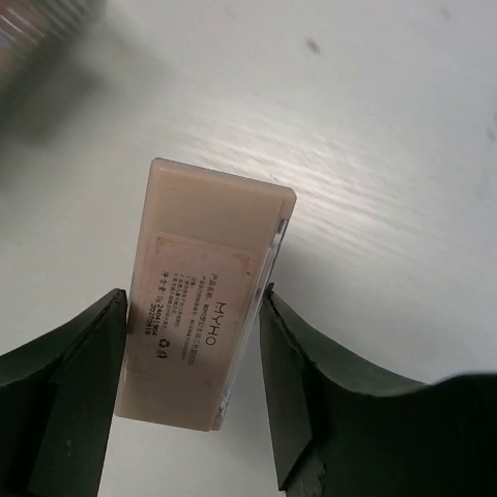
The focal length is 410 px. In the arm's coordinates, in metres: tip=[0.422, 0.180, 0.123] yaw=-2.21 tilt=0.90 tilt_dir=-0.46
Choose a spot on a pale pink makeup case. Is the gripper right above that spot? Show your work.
Pale pink makeup case: at (208, 291)
Spot straight below the gripper: (194, 299)
Error right in the picture ≈ 0.009 m
Error up in the picture ≈ 0.005 m
Picture right, in the arm's axes = (cos(yaw), sin(yaw)) = (cos(-2.21), sin(-2.21)) = (-0.597, -0.803)
Picture up, in the arm's axes = (-sin(yaw), cos(yaw)) = (0.803, -0.597)
Move = error right × picture right + error up × picture up = 0.009 × (-0.597, -0.803) + 0.005 × (0.803, -0.597) = (-0.001, -0.010) m
Target = tip + move = (0.422, 0.180) + (-0.001, -0.010) = (0.421, 0.170) m
Distance to move = √((-0.001)² + (-0.010)²) = 0.010 m
Lined up (within 0.02 m)? 0.010 < 0.02, so yes
